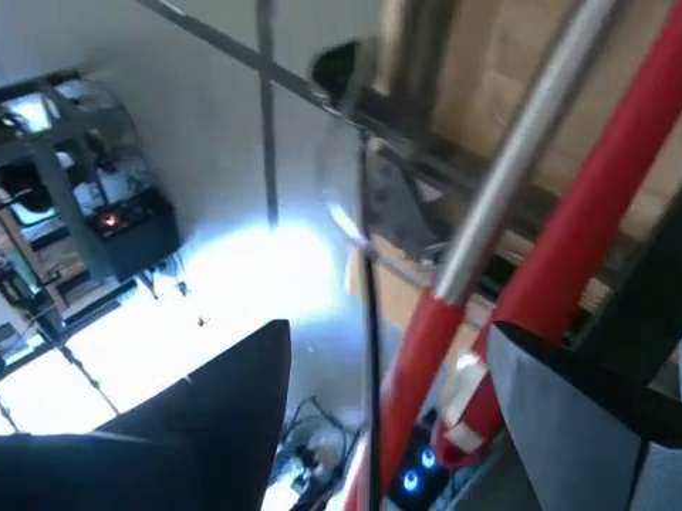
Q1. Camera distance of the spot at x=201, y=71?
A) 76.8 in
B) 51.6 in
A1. A

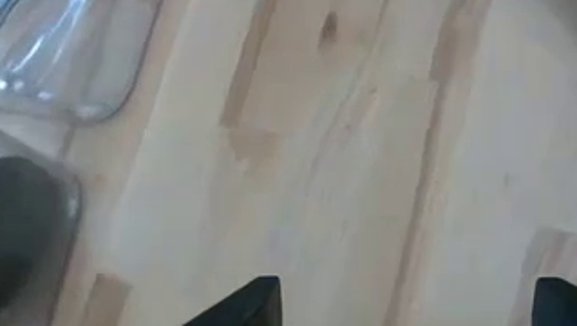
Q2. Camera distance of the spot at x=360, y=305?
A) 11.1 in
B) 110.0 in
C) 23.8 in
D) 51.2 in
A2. A

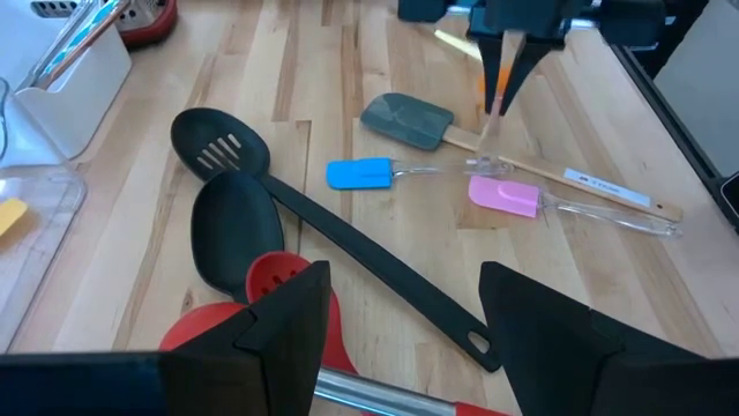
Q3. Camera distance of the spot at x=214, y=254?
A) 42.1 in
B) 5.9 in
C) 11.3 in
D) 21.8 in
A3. C

